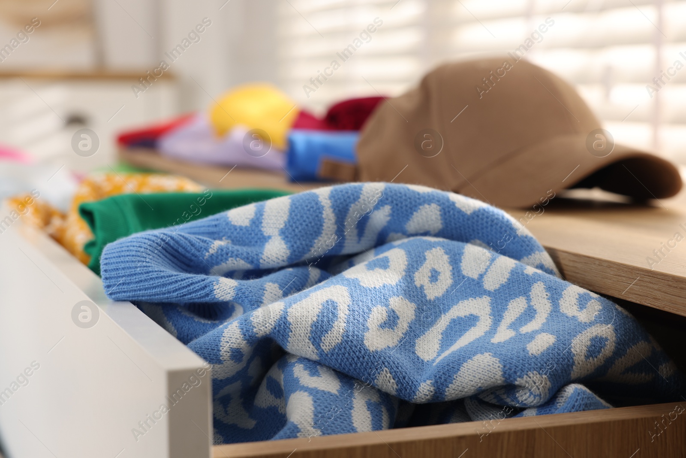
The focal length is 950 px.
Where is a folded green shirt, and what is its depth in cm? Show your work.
Location: (157, 213)
Edge pixels: (91, 228), (289, 193)
Apparent size = √((289 − 91)² + (228 − 193)²) = 201 px
Real size ≈ 14.8 cm
Distance = focal length × real size / apparent size = 950 × 14.8 / 201 = 70.0 cm
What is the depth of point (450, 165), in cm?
80.2
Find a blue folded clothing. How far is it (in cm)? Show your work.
Location: (317, 151)
Edge pixels: (286, 161), (359, 137)
Apparent size = √((359 − 286)² + (161 − 137)²) = 77 px
Real size ≈ 7.9 cm
Distance = focal length × real size / apparent size = 950 × 7.9 / 77 = 97.5 cm
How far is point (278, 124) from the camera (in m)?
1.280
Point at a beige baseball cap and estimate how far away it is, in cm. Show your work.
Location: (502, 138)
Edge pixels: (368, 124), (678, 171)
Apparent size = √((678 − 368)² + (171 − 124)²) = 314 px
Real size ≈ 26.4 cm
Distance = focal length × real size / apparent size = 950 × 26.4 / 314 = 79.9 cm
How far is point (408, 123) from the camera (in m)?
0.854
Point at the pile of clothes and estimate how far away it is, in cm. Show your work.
Location: (260, 132)
Edge pixels: (118, 138), (363, 124)
Apparent size = √((363 − 118)² + (138 − 124)²) = 245 px
Real size ≈ 32.2 cm
Distance = focal length × real size / apparent size = 950 × 32.2 / 245 = 124.9 cm
